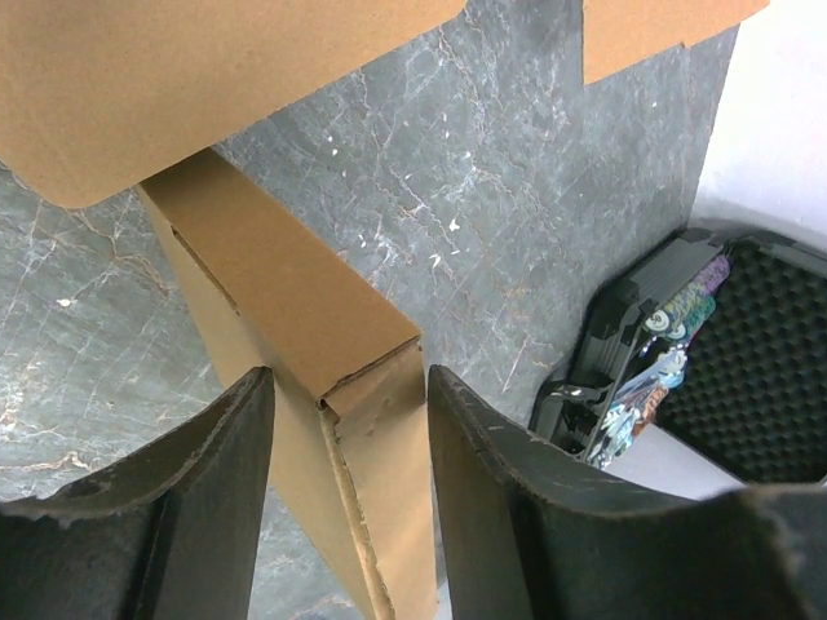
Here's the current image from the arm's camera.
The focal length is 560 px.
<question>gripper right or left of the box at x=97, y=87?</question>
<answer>right</answer>
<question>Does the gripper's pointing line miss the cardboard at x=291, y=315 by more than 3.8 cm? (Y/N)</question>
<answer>N</answer>
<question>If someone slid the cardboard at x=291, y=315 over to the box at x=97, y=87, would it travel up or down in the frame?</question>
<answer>up</answer>
